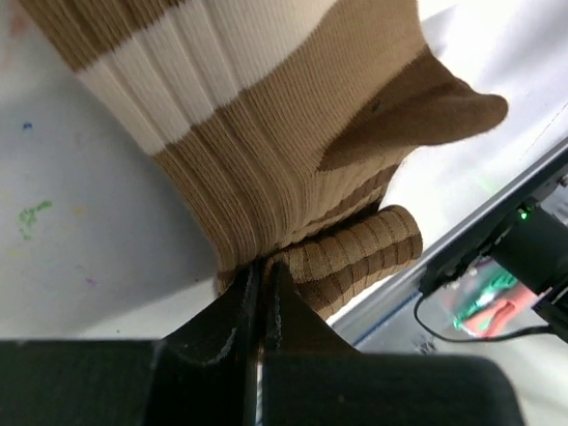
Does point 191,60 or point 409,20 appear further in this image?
point 409,20

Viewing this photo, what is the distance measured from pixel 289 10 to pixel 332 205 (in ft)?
0.217

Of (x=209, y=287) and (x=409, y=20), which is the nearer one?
(x=409, y=20)

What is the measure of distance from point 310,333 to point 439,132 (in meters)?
0.069

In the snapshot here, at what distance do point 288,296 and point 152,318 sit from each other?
5.8 centimetres

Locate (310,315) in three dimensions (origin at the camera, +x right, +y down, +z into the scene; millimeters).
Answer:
(6, 24, 93)

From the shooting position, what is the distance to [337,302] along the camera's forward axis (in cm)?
15.5

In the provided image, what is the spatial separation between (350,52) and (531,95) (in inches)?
6.80

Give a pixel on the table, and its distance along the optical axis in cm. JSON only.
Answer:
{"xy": [48, 208], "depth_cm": 8.5}

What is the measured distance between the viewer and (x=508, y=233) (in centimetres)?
35.8

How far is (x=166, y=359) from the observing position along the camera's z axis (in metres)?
0.038

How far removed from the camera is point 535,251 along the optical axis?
0.344m

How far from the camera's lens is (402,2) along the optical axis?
0.102 metres

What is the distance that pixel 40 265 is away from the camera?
9.4cm

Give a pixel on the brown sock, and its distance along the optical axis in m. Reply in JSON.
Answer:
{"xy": [265, 105], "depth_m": 0.096}

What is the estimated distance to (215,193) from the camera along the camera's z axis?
0.337 ft

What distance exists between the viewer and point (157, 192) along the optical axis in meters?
0.101

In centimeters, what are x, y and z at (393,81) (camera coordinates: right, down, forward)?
(3.1, -3.8, 11.7)

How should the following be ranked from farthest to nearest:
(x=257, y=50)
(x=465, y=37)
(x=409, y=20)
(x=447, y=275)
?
1. (x=447, y=275)
2. (x=465, y=37)
3. (x=409, y=20)
4. (x=257, y=50)
